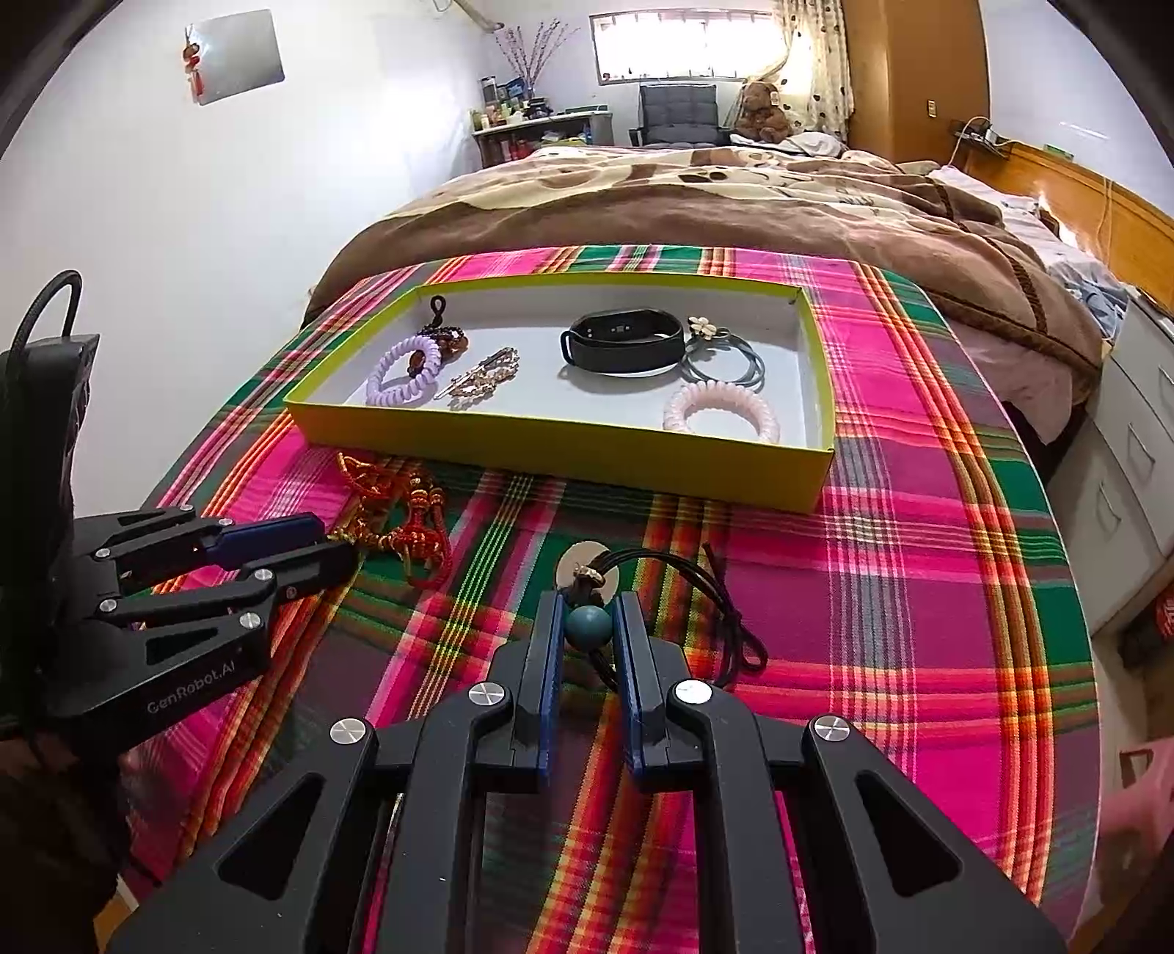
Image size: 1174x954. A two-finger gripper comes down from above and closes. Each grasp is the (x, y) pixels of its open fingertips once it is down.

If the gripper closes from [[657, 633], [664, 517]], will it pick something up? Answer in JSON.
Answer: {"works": true}

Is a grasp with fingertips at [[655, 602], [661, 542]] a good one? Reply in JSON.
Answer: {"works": true}

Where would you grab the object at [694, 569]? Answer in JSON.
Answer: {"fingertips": [[653, 544], [684, 595]]}

